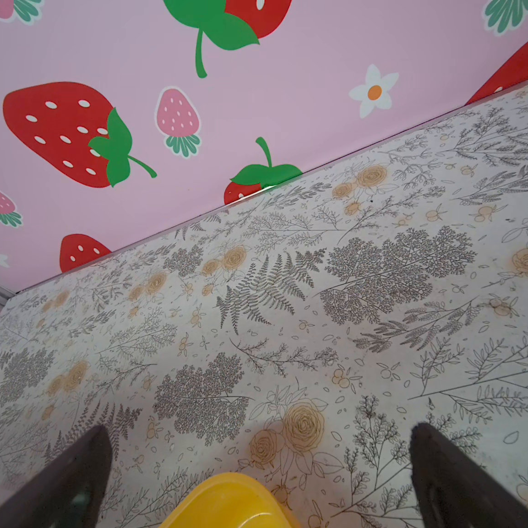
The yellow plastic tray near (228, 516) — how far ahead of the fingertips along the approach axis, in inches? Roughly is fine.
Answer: Around 3 in to go.
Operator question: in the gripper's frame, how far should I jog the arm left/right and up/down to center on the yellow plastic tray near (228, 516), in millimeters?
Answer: It's 24 mm to the left and 186 mm down.
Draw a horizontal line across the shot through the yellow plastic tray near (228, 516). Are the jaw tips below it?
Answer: No.
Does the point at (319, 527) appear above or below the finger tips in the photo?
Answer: The point at (319, 527) appears below the finger tips in the photo.
